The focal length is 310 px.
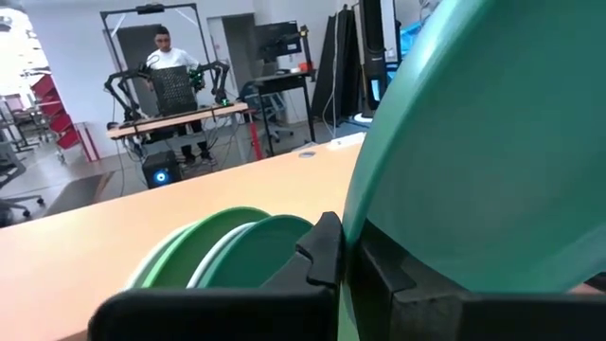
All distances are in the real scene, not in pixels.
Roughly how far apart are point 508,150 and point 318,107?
3.955 meters

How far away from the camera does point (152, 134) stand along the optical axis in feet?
10.558

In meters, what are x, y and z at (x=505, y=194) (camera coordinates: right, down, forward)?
(0.091, 0.010, 0.139)

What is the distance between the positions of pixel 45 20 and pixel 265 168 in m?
4.662

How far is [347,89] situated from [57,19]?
391.4cm

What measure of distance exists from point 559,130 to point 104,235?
1.047 meters

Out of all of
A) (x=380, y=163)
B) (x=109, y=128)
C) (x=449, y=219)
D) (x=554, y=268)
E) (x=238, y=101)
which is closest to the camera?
(x=380, y=163)

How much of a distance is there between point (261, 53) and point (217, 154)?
127.3 centimetres

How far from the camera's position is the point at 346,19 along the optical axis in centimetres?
377.7

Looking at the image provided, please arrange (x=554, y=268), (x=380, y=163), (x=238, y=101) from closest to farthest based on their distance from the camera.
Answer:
(x=380, y=163), (x=554, y=268), (x=238, y=101)

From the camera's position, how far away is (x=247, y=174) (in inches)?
47.32

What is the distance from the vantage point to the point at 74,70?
420.2 cm

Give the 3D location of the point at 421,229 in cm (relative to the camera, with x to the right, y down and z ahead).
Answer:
(5.2, 2.5, 13.6)

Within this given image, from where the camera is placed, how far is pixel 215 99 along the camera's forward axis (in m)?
3.260

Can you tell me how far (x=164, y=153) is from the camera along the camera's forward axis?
283.9 cm

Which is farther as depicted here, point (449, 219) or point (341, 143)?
point (341, 143)

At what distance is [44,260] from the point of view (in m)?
0.795

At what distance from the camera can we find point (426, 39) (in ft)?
0.242

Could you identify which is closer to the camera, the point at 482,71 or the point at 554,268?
the point at 482,71

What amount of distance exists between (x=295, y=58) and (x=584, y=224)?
351.1cm

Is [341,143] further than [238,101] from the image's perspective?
No

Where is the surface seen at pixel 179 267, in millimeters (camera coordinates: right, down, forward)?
(-98, 73, 237)

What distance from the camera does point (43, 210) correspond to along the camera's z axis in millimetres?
3218
